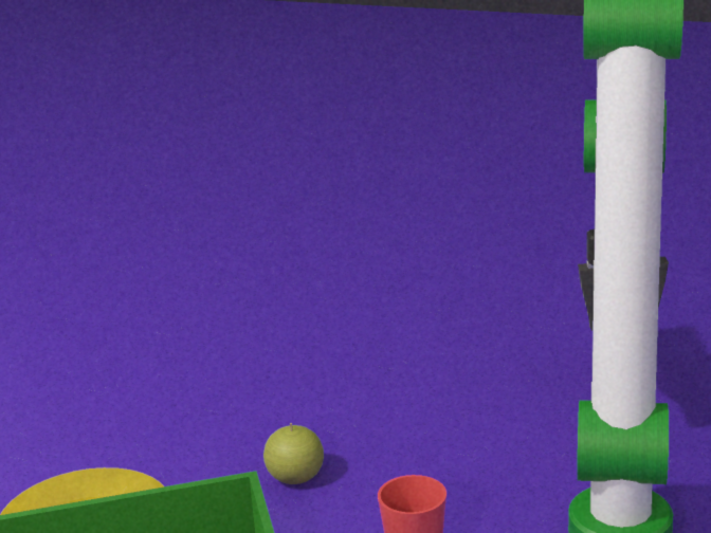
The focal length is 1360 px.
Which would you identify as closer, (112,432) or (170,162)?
(112,432)

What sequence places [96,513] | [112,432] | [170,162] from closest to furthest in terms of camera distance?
[96,513]
[112,432]
[170,162]

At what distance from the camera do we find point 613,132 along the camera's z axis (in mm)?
1331

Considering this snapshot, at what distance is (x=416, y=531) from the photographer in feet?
4.548

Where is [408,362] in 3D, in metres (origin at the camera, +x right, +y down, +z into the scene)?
(0.074, 0.133, 1.884)

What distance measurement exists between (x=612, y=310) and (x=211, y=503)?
0.462m

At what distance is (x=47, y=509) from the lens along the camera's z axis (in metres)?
1.393

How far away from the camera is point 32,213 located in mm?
2487

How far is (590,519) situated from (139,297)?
0.919 m

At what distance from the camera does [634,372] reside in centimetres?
138.7

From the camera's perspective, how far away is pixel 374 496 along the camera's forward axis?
5.215 ft

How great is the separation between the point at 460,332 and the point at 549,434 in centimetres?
30.3

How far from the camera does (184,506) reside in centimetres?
142.2

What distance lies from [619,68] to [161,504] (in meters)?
0.641

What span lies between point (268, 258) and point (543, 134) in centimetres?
75.3

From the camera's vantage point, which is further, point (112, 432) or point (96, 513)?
point (112, 432)

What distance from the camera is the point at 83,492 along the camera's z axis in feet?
5.325

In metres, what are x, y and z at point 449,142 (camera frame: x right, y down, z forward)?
(0.187, -0.248, 2.713)

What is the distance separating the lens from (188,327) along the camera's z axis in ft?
6.640

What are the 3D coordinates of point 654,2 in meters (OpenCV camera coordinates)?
(0.282, -0.249, 1.280)

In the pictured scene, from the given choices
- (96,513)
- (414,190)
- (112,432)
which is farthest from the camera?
(414,190)

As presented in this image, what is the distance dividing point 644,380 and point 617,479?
0.113m
